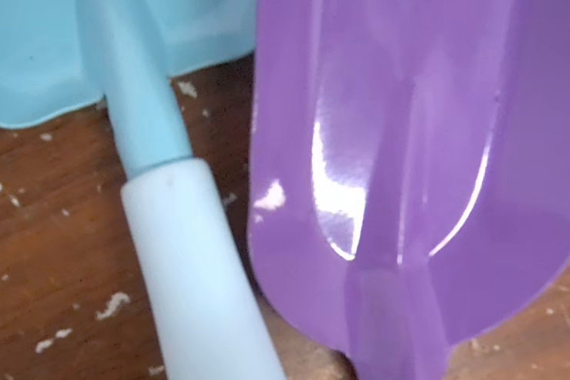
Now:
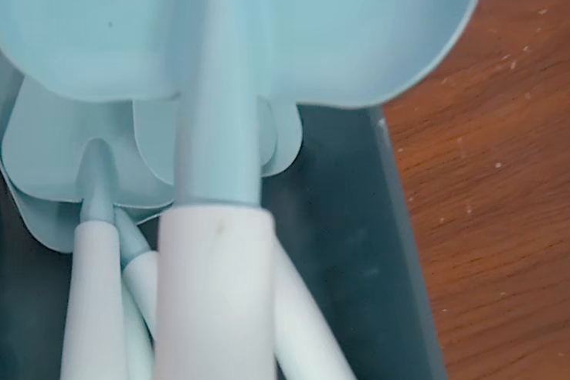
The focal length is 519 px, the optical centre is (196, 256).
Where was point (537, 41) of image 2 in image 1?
out of view
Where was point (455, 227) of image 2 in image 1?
out of view
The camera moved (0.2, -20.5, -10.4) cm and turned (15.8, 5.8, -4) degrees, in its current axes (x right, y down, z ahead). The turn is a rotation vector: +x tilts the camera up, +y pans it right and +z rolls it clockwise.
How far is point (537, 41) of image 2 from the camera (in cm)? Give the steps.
Match in image 1: out of view, so can't triangulate
Depth by eye ~ 29.0 cm
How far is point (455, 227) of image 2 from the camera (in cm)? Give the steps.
Match in image 1: out of view, so can't triangulate
Depth by eye ~ 26.9 cm
